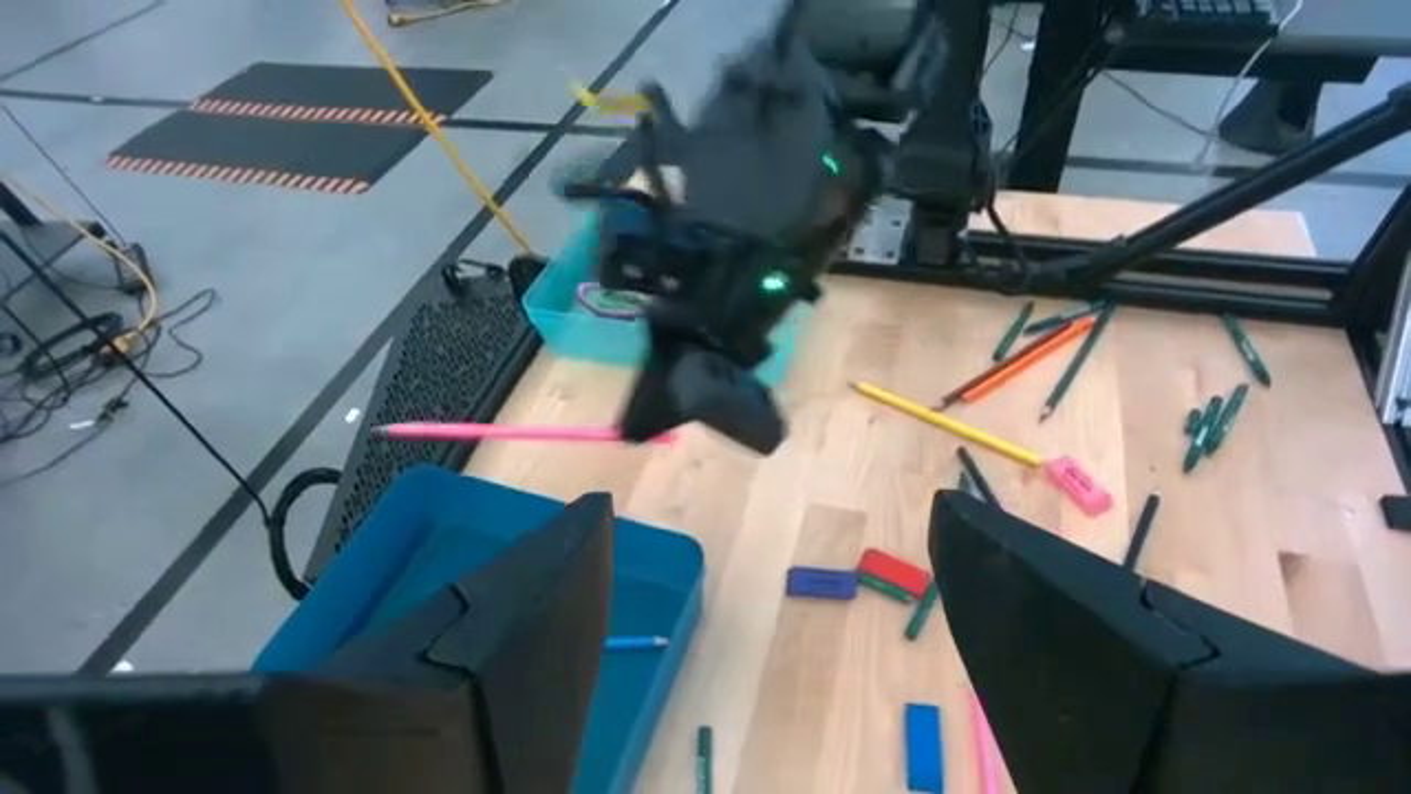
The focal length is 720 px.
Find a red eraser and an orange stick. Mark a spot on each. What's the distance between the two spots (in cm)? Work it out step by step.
Red eraser: at (1070, 477), depth ≈ 55.9 cm
Orange stick: at (1081, 327), depth ≈ 66.7 cm
Gap across the image ≈ 14.5 cm
Depth gap = 66.7 − 55.9 = 10.8 cm
Distance = √(gap across the image² + depth gap²) = √(14.5² + 10.8²) = 18.1 cm
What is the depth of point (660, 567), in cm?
51.3
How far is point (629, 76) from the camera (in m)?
3.250
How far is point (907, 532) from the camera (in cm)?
54.3
